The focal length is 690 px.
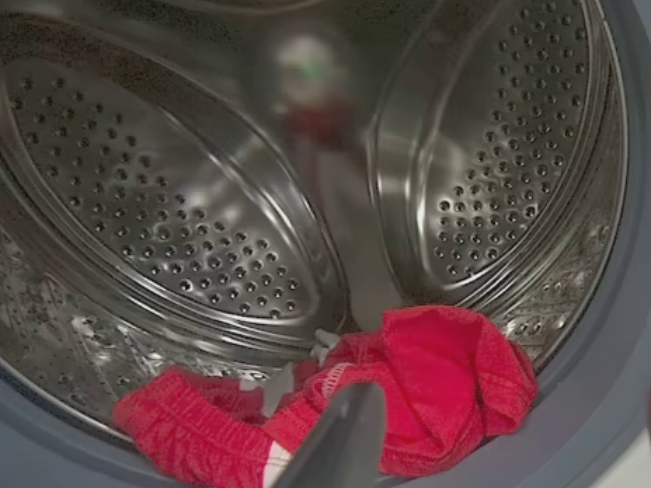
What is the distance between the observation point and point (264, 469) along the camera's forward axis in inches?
12.59

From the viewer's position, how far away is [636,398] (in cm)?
25.1

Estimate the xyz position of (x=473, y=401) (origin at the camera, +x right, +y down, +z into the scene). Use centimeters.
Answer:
(7.0, 7.6, 32.0)

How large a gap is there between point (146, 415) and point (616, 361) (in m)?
0.219

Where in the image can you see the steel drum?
(174,150)

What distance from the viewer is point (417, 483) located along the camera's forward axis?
30.5cm

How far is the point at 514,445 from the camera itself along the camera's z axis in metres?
0.298

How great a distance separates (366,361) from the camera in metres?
0.348

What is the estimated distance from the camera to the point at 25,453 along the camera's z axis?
0.304 meters

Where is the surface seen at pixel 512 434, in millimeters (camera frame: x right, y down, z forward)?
(85, 89, 304)

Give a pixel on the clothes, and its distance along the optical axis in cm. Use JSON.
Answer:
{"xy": [427, 389], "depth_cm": 32.5}

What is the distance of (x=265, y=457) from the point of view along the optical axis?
0.323 meters

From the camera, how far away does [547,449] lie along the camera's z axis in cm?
27.8

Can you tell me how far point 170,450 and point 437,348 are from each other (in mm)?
132
